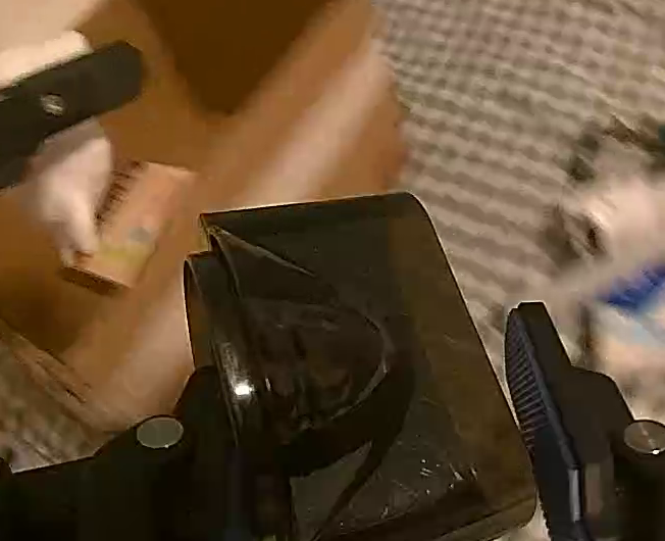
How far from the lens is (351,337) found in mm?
104

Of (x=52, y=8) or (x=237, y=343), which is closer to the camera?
(x=237, y=343)

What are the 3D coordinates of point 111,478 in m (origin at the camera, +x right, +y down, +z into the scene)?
(-0.029, 0.028, 0.076)

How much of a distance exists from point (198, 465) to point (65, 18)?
2.637ft

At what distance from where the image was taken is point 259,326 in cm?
10.2

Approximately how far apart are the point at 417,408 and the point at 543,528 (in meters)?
0.222

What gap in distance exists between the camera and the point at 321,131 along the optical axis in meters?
0.333

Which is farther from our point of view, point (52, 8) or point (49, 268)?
point (52, 8)

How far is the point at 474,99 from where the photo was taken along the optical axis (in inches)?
17.63

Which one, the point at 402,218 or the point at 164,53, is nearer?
the point at 402,218

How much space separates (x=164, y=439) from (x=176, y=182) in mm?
380

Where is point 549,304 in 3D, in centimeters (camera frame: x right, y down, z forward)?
(12.2, 2.2, 34.5)

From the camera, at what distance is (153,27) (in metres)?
0.463

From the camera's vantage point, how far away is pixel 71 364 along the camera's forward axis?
23.8 centimetres

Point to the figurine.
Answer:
(68, 173)

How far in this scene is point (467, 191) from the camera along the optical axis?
411 millimetres

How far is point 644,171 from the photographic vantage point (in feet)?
1.202

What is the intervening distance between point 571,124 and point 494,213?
0.296 feet
